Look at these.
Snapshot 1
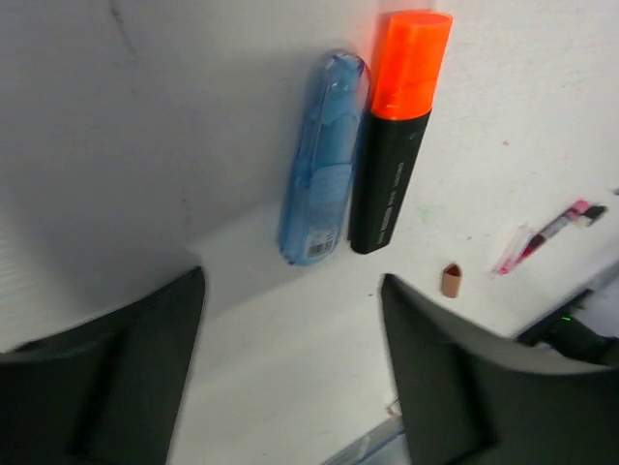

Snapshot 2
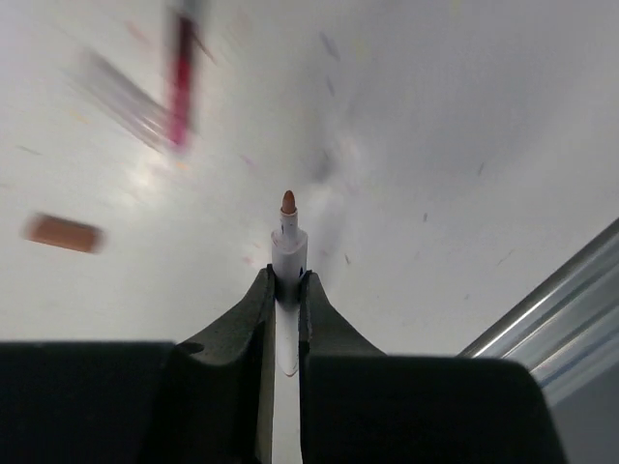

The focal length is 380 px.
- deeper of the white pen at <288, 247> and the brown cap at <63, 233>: the brown cap
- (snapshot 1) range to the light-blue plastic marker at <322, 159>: 13.7 cm
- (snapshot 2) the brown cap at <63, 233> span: 3.8 cm
